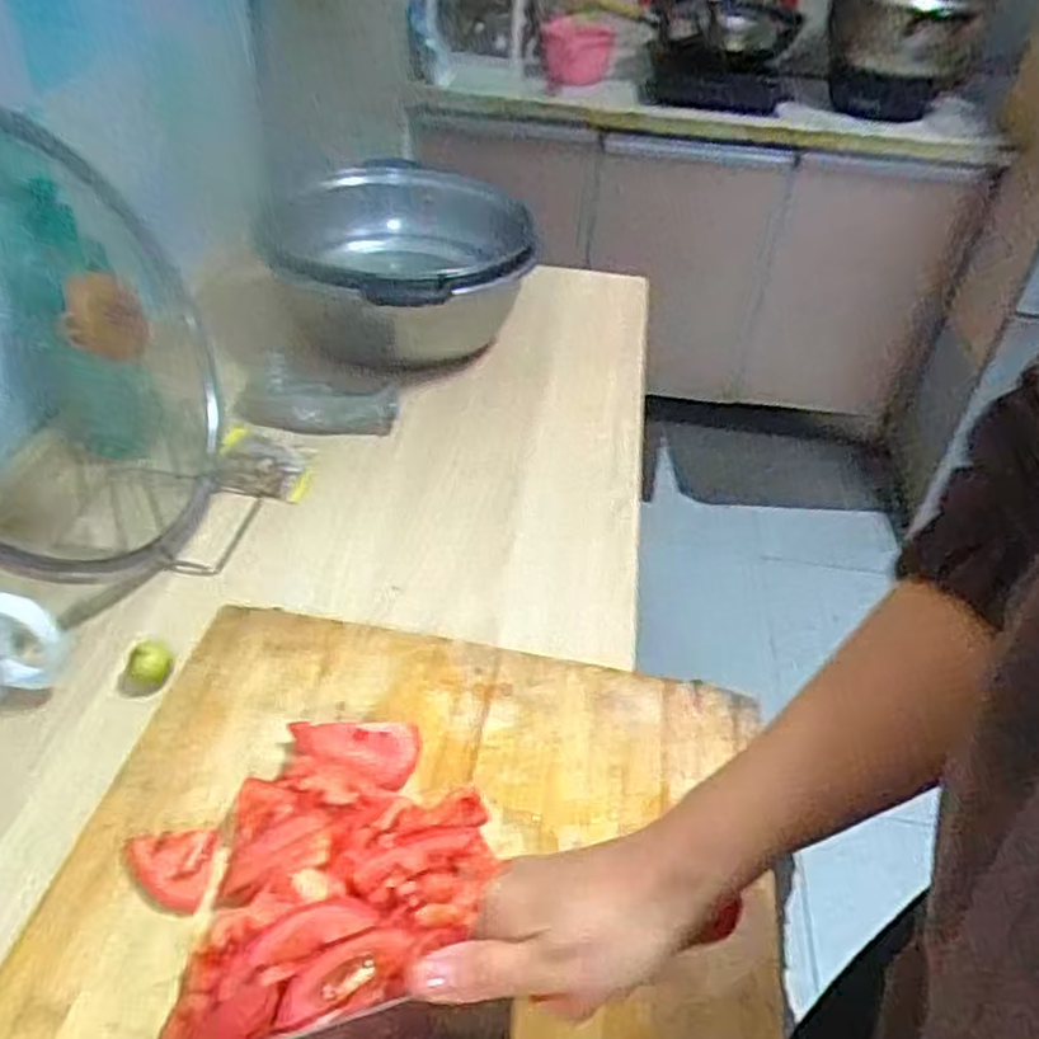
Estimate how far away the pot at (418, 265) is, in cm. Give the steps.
Edge pixels: (266, 263), (537, 263)
True size ≈ 27.9 cm
Size in the image = 537 - 266 = 271 px
Focal length ≈ 870 px
Depth = focal length * true size / size in the image = 870 * 27.9 / 271 = 89.6 cm
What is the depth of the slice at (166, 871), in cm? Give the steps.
Edge pixels: (124, 849), (217, 849)
True size ≈ 4.7 cm
Size in the image = 217 - 124 = 93 px
Depth = focal length * true size / size in the image = 870 * 4.7 / 93 = 44.0 cm
